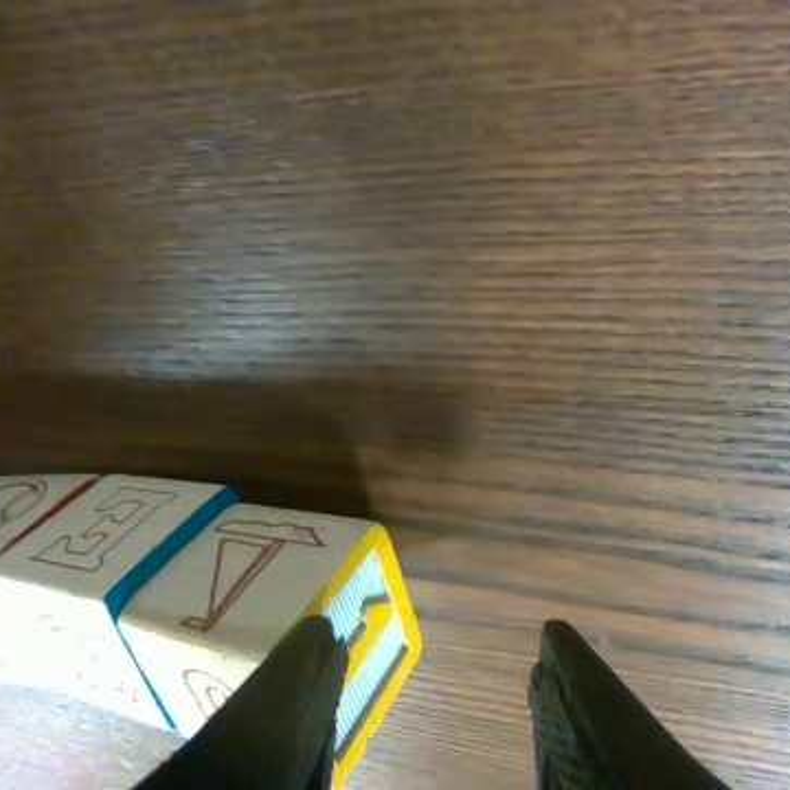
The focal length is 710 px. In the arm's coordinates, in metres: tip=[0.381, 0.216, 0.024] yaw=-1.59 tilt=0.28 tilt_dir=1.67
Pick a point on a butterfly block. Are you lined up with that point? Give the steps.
Butterfly block: at (277, 567)
Going straight down, the gripper lands at: (482, 515)
Gap right in the picture ~ -0.029 m
Gap up in the picture ~ -0.004 m
Picture right, in the arm's axes = (cos(yaw), sin(yaw)) = (cos(-1.59), sin(-1.59)) = (-0.019, -1.000)
Picture up, in the arm's axes = (-sin(yaw), cos(yaw)) = (1.000, -0.019)
Move = gap right * picture right + gap up * picture up = -0.029 * (-0.019, -1.000) + (-0.004) * (1.000, -0.019) = (-0.003, 0.029) m
Goal = tip + move = (0.381, 0.216) + (-0.003, 0.029) = (0.378, 0.245) m
Distance to move = sqrt((-0.003)**2 + 0.029**2) = 0.029 m
Lined up (within 0.02 m)? 0.029 >= 0.02, so no
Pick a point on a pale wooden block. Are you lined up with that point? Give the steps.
Pale wooden block: at (69, 578)
Going straight down, the gripper lands at: (482, 515)
Gap right in the picture ~ -0.063 m
Gap up in the picture ~ -0.006 m
Picture right, in the arm's axes = (cos(yaw), sin(yaw)) = (cos(-1.59), sin(-1.59)) = (-0.019, -1.000)
Picture up, in the arm's axes = (-sin(yaw), cos(yaw)) = (1.000, -0.019)
Move = gap right * picture right + gap up * picture up = -0.063 * (-0.019, -1.000) + (-0.006) * (1.000, -0.019) = (-0.005, 0.063) m
Goal = tip + move = (0.381, 0.216) + (-0.005, 0.063) = (0.376, 0.279) m
Distance to move = sqrt((-0.005)**2 + 0.063**2) = 0.063 m
Lined up (within 0.02 m)? 0.063 >= 0.02, so no
